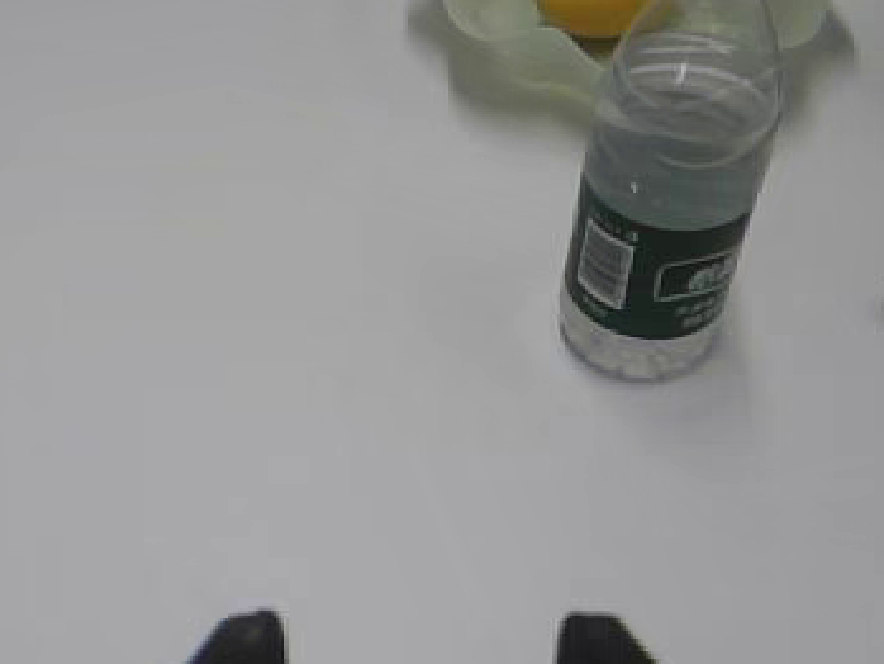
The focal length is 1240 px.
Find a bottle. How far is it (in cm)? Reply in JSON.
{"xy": [687, 110], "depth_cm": 37.4}
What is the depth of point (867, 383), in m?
0.456
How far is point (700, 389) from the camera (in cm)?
45.4
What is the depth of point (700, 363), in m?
0.462
